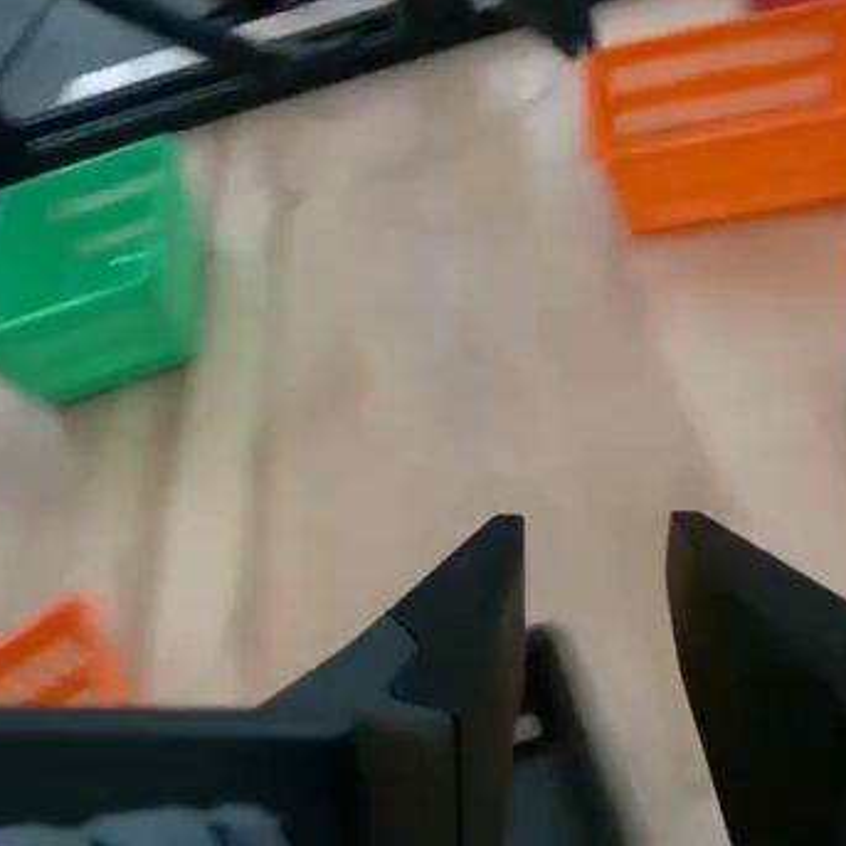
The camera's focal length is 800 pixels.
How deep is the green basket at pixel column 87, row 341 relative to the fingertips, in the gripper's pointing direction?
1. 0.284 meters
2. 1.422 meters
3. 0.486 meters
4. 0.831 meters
1. 0.284 meters
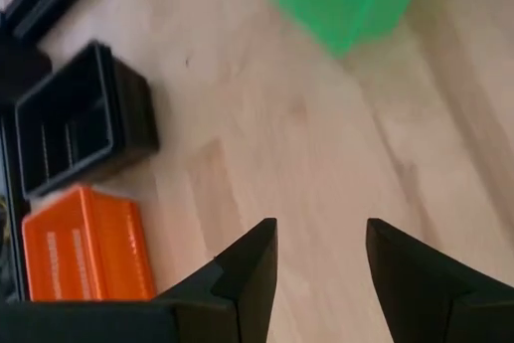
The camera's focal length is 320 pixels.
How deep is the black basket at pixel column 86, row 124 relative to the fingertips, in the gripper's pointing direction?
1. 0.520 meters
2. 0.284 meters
2. 0.284 meters
